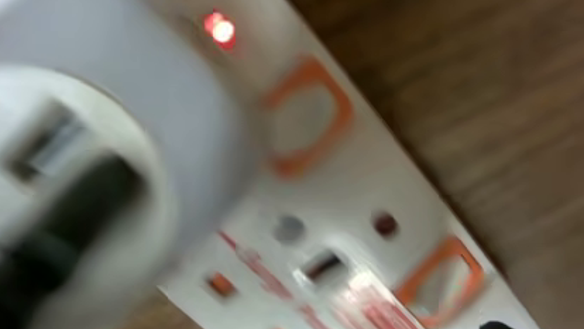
Depth reading at the point at 414,235? ~104 mm
Estimate depth: the point at 14,167. ~62 mm
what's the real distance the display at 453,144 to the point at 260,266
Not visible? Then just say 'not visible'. not visible
Please tell me the depth of the red light as seen from the camera. Not visible? Then just say 'not visible'. ~84 mm
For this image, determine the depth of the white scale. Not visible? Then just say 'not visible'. not visible
How far away from the viewer does the white adapter at 38,192 sit? Not visible? Then just say 'not visible'. ~63 mm
